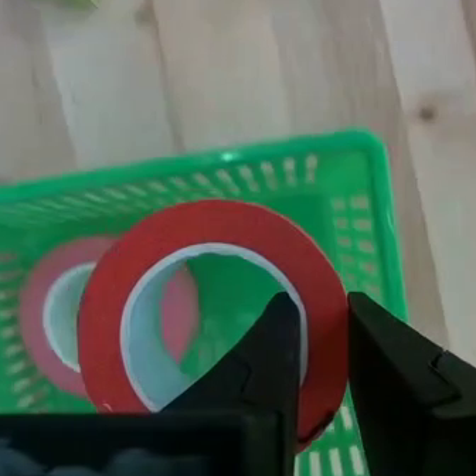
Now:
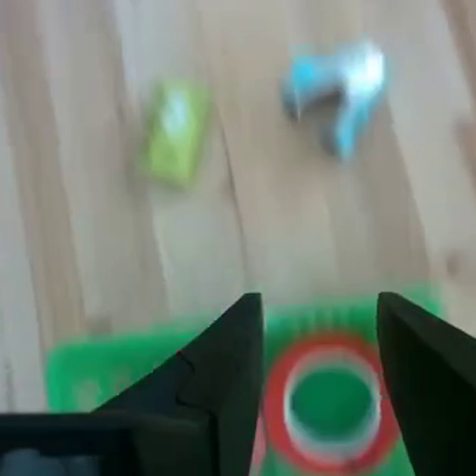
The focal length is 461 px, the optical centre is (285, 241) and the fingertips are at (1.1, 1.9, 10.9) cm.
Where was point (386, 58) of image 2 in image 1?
out of view
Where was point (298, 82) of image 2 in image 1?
out of view
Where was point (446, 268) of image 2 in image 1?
[420, 114]
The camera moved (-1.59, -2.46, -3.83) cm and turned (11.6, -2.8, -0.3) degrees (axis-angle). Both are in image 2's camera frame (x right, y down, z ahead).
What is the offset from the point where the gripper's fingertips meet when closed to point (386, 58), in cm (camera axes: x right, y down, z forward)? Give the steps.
Same point in image 1: out of view, so can't triangulate
Depth by eye ≈ 23.6 cm
Right of the camera = (x - centre x) × depth / focal length = (386 - 285) × 23.6 / 461 = 5.2 cm
Down from the camera = (y - centre y) × depth / focal length = (58 - 241) × 23.6 / 461 = -9.4 cm
From the fingertips = (right, down, depth) - fingertips = (5.2, -9.4, 23.6) - (1.1, 1.9, 10.9) = (4.1, -11.3, 12.7) cm
Between the fingers? no
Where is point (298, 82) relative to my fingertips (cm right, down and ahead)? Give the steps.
Same point in image 1: out of view, so can't triangulate
Depth by eye ≈ 21.7 cm
Right of the camera = (x - centre x) × depth / focal length = (298 - 285) × 21.7 / 461 = 0.6 cm
Down from the camera = (y - centre y) × depth / focal length = (82 - 241) × 21.7 / 461 = -7.5 cm
From the fingertips = (right, down, depth) - fingertips = (0.6, -7.5, 21.7) - (1.1, 1.9, 10.9) = (-0.5, -9.4, 10.8) cm
Between the fingers? no
